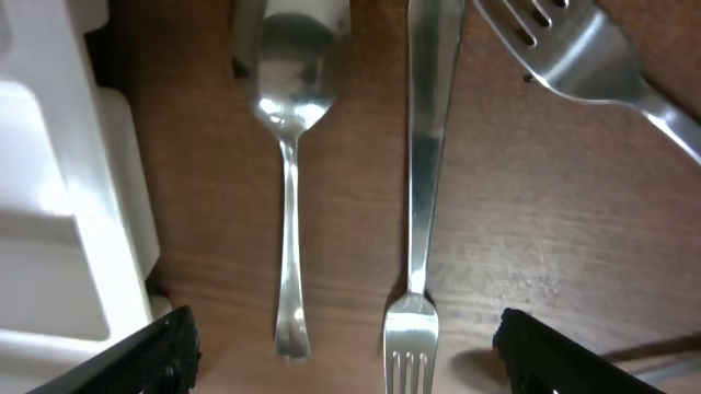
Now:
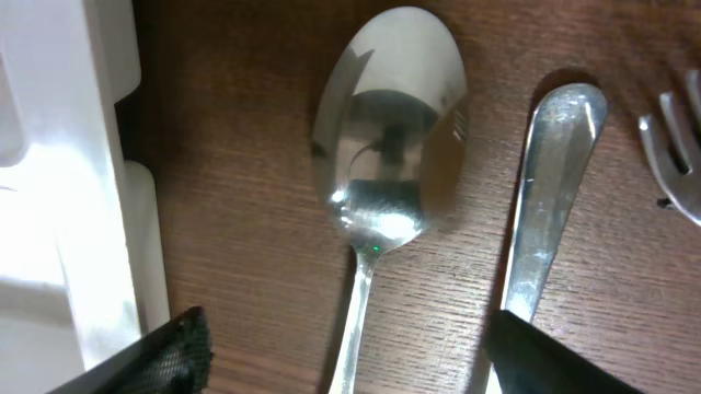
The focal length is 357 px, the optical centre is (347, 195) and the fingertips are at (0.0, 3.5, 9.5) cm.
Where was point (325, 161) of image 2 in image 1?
[249, 79]
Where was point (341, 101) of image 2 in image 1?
[253, 23]
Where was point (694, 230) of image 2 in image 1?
[556, 100]
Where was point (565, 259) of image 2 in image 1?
[457, 138]
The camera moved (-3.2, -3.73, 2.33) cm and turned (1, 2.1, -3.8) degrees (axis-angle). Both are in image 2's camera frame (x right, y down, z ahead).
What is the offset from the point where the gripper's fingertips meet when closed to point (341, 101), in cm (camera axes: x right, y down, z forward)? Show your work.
Same point in image 1: (253, 23)
Lens distortion: small
Corrected for the turn = (253, 23) rotated by (-1, -2.1, 3.8) degrees = (251, 23)
Parallax in x = 251 - 341 = -90 px
Pixels from centre = 251 - 347 = -96 px
Depth = (focal length × move right - pixels from centre × move ahead) / parallax = (357 × (-3.2) - (-96) × 2.33) / (-90) = (-1142.4 - (-223.68)) / (-90) = -918.72 / (-90) = 10.2 cm
Right of the camera = (x - centre x) × depth / focal length = (341 - 347) × 10.2 / 357 = -0.2 cm
Down from the camera = (y - centre y) × depth / focal length = (101 - 195) × 10.2 / 357 = -2.7 cm
Offset = (right, down, depth) - fingertips = (-0.2, -2.7, 10.2) - (0.0, 3.5, 9.5) = (-0.2, -6.2, 0.7) cm
Between the fingers? no
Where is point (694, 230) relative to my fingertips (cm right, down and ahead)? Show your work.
Same point in image 1: (556, 100)
Lens distortion: small
Corrected for the turn = (556, 100) rotated by (-1, -2.1, 3.8) degrees = (543, 122)
Parallax in x = 543 - 694 = -151 px
Pixels from centre = 543 - 347 = 196 px
Depth = (focal length × move right - pixels from centre × move ahead) / parallax = (357 × (-3.2) - 196 × 2.33) / (-151) = (-1142.4 - 456.68) / (-151) = -1599.08 / (-151) = 10.6 cm
Right of the camera ≈ 10.5 cm
Down from the camera ≈ 1.0 cm
Offset = (right, down, depth) - fingertips = (10.5, 1.0, 10.6) - (0.0, 3.5, 9.5) = (10.5, -2.5, 1.1) cm
Between the fingers? no
